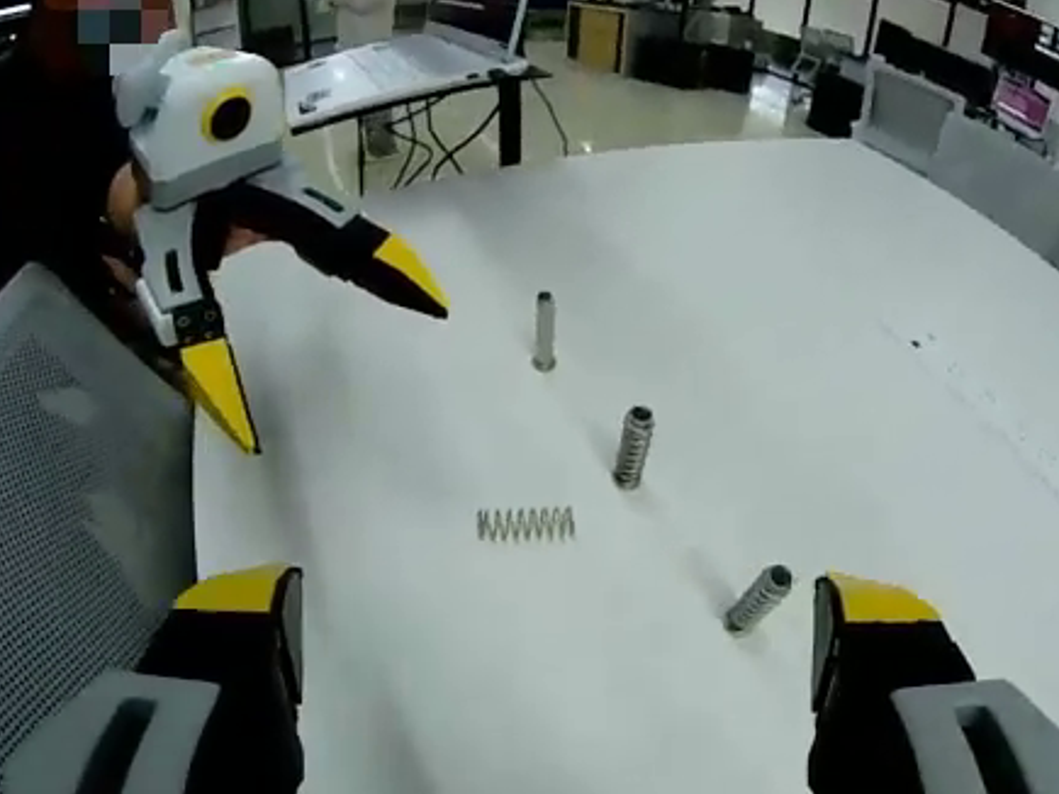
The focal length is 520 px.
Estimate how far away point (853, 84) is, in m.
3.359
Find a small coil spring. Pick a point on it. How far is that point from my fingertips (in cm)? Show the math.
Where the fingertips would meet: pixel (566, 592), depth ≈ 12.5 cm
Small coil spring: pixel (497, 527), depth ≈ 26.7 cm
Forward = object depth − fingertip depth = 26.7 − 12.5 = 14.2 cm
Right of the fingertips ≈ -3.3 cm
Down from the fingertips ≈ 3.1 cm
Distance = √(forward² + right² + down²) = √(14.2² + (-3.3)² + 3.1²) = 14.9 cm
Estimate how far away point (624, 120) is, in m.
3.413
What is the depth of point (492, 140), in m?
2.917
